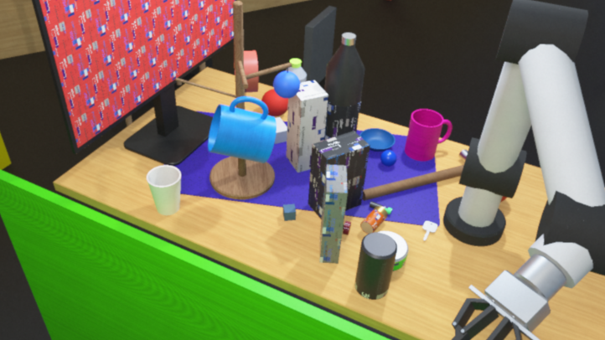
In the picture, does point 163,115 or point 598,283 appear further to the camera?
point 163,115

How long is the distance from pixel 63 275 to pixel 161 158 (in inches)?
13.33

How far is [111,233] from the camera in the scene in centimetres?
101.0

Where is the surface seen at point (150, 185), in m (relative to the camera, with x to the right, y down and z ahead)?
(-0.315, 0.032, 1.152)

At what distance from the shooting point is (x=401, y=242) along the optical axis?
3.709ft

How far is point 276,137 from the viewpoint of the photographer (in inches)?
55.56

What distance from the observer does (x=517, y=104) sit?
927 millimetres

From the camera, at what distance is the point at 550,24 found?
809 millimetres

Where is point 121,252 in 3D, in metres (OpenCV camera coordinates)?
(-0.337, 0.154, 1.035)

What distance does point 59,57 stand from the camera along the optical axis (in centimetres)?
100.1

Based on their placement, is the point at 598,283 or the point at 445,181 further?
the point at 445,181

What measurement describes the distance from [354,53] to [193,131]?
46.9cm

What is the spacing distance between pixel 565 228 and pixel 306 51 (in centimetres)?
228.3

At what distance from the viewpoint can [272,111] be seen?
148.5 cm

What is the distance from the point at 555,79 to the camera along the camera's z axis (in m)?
0.800

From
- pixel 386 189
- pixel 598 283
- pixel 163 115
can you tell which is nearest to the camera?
pixel 598 283

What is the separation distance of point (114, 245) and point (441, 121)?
2.653ft

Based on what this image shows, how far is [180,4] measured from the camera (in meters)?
1.270

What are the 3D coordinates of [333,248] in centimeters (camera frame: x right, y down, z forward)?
(6.2, 15.4, 109.5)

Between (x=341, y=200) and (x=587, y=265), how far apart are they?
0.418m

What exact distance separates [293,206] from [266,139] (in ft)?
0.802

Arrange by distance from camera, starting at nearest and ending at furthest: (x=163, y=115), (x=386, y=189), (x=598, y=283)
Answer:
1. (x=598, y=283)
2. (x=386, y=189)
3. (x=163, y=115)
